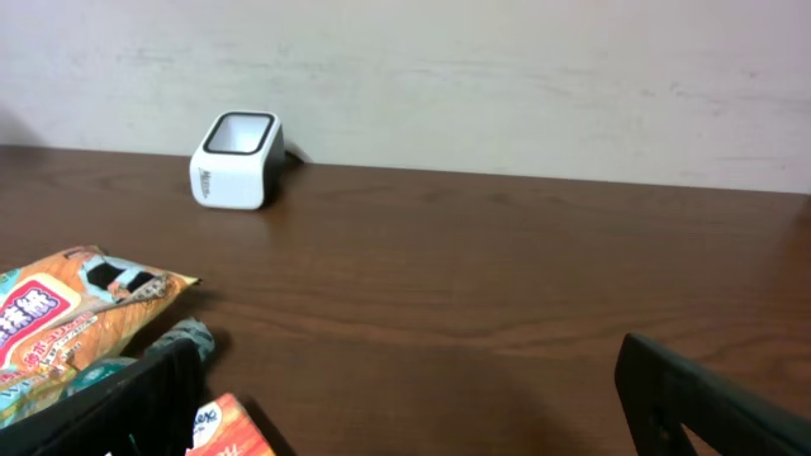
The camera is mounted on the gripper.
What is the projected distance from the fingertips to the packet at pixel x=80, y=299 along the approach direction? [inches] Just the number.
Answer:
6.4
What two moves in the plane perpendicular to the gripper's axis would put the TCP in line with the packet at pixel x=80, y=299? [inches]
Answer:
left: 8.8; down: 3.6
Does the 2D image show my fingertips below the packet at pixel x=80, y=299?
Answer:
yes
